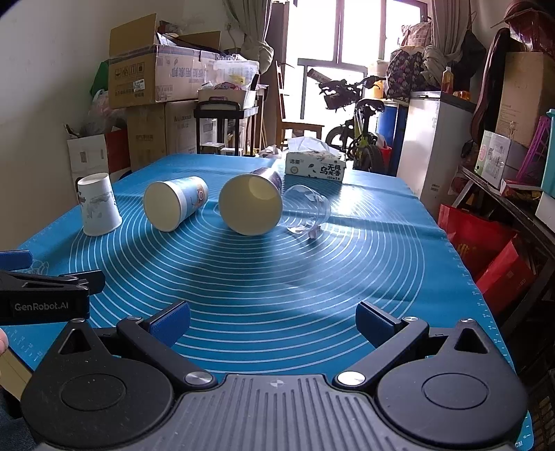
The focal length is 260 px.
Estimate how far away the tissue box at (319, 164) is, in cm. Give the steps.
Physical size ≈ 13.3 cm
Endpoints: (285, 160), (345, 168)
Apparent size = sqrt((345 - 285)^2 + (168 - 160)^2) = 61 px
Depth = focal length * physical size / apparent size = 260 * 13.3 / 61 = 56.7 cm
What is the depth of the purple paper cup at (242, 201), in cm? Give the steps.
Physical size ≈ 8.1 cm
Endpoints: (219, 203), (281, 200)
Apparent size = sqrt((281 - 219)^2 + (203 - 200)^2) = 62 px
Depth = focal length * physical size / apparent size = 260 * 8.1 / 62 = 34.0 cm
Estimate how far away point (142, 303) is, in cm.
22.7
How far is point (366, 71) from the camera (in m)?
2.360
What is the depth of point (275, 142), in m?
2.013
